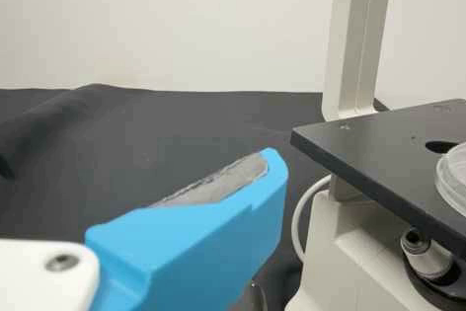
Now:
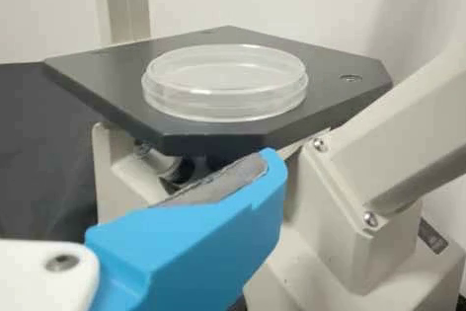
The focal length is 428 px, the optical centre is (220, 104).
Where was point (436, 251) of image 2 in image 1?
out of view
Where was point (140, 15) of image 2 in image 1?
[366, 83]
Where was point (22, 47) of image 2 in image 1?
[183, 78]
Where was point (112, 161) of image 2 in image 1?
[337, 234]
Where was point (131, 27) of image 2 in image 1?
[356, 94]
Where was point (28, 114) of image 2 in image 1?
[199, 147]
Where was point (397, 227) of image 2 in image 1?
out of view
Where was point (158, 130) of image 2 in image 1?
out of view
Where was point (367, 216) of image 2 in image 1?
out of view
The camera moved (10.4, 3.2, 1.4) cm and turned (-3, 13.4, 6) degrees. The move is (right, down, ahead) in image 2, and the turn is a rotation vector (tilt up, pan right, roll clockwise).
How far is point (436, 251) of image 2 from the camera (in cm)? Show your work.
In image 1: out of view, so can't triangulate
Estimated depth ~ 24.6 cm
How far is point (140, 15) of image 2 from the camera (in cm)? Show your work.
In image 1: (366, 83)
Lens distortion: small
With the camera's turn undone = (366, 83) rotated by (3, -13.4, -6) degrees = (257, 53)
Parallax in x = 257 - 140 = 117 px
Pixels from centre = 257 - 220 = 37 px
Depth = (focal length * move right - pixels from centre * move ahead) / parallax = (428 * 10.4 - 37 * 1.4) / 117 = (4451.2 - 51.8) / 117 = 4399.4 / 117 = 37.6 cm
